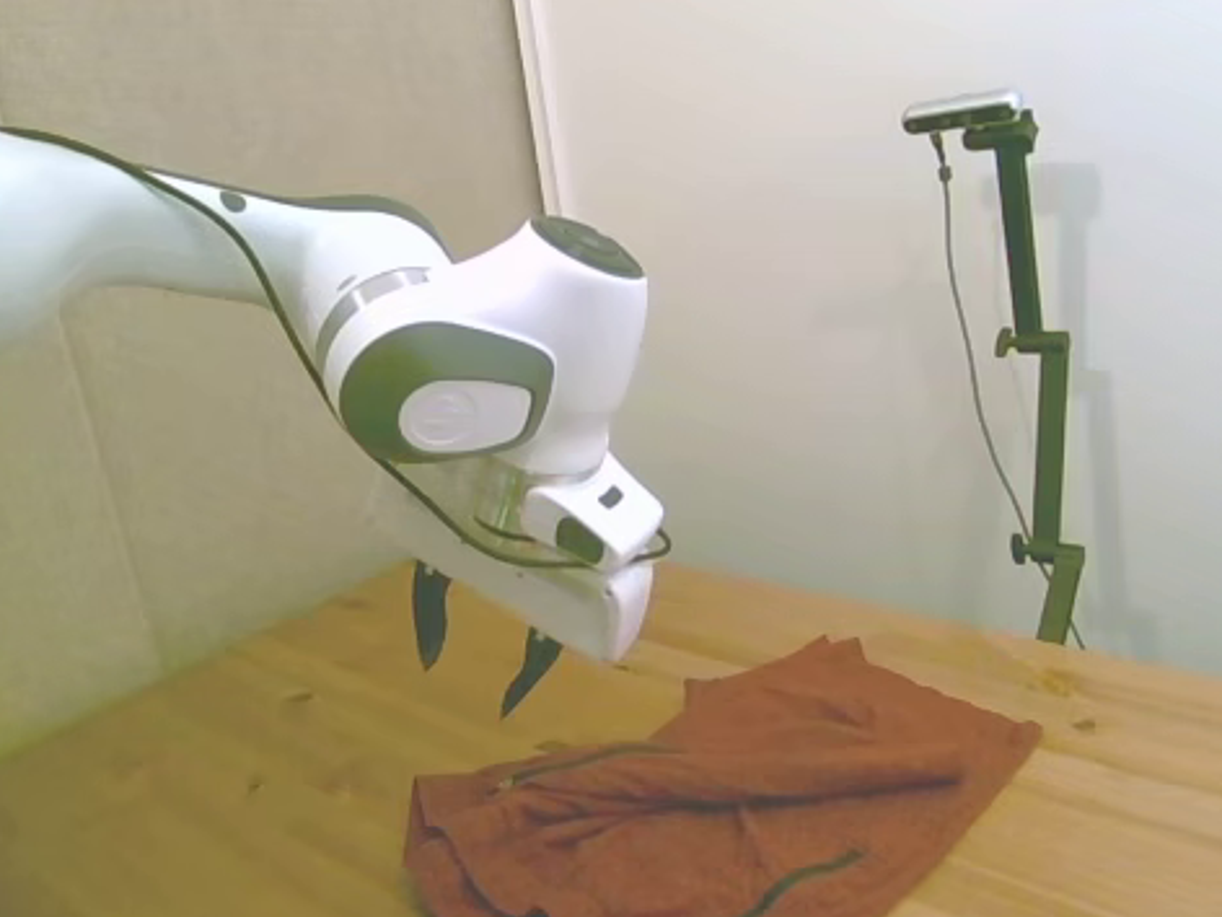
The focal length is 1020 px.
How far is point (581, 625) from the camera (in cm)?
64.2
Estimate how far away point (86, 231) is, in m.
0.450
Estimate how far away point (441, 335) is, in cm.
50.5
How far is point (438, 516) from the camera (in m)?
0.664
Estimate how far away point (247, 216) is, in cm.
54.7
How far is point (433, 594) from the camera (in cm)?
70.0
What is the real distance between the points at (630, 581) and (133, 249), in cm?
32.6
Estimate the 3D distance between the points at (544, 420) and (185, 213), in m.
0.214
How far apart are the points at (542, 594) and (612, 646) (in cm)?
5.5
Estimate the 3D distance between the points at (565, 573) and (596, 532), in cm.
5.6
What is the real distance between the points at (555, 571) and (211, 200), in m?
0.291
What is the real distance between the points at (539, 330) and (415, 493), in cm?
18.8
